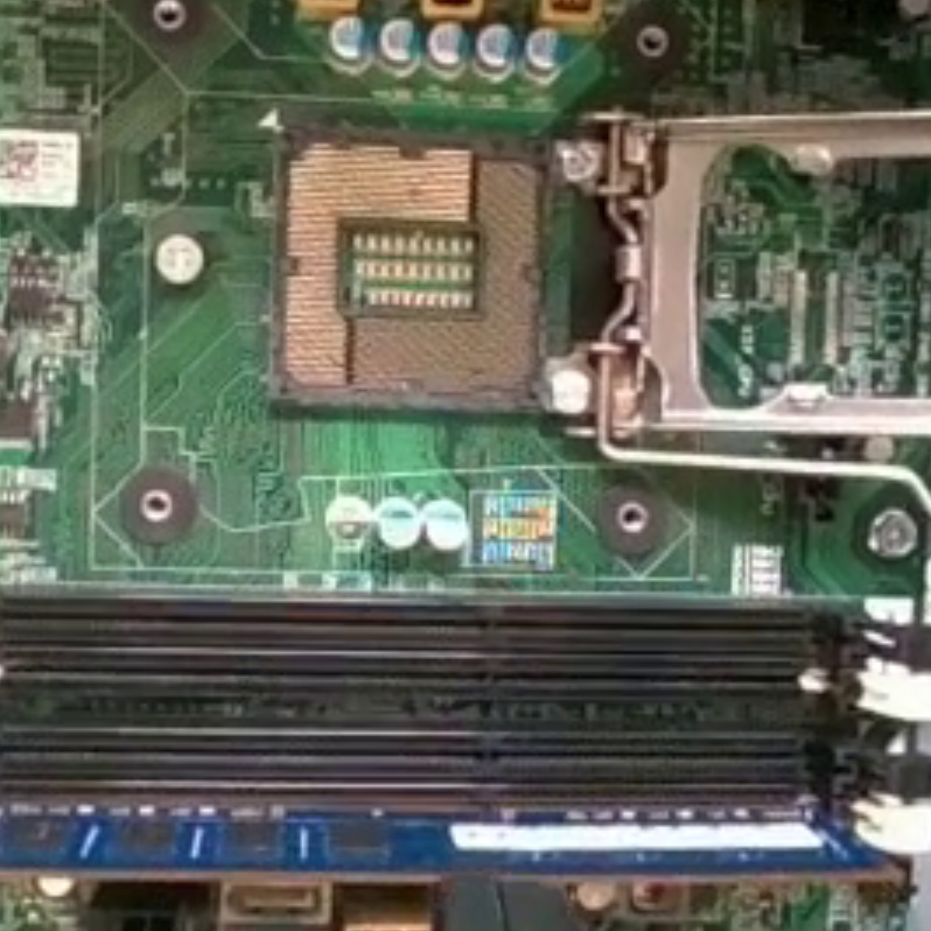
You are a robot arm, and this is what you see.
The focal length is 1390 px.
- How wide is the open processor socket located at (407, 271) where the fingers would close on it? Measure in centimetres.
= 4.0
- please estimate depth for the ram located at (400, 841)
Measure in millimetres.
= 202
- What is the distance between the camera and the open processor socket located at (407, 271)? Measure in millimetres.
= 216
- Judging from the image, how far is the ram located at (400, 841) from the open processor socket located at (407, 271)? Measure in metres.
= 0.087
